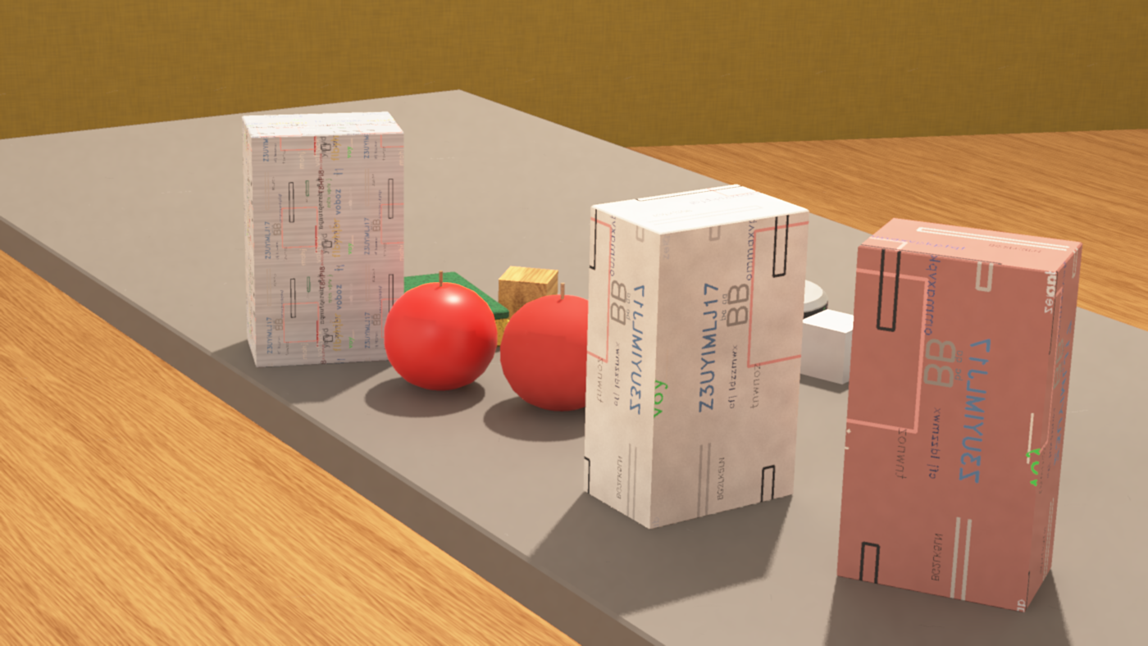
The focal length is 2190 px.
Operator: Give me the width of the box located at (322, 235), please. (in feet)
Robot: 0.3 ft.
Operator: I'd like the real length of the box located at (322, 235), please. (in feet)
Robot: 0.5 ft.
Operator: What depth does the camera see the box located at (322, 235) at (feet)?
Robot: 4.7 ft.
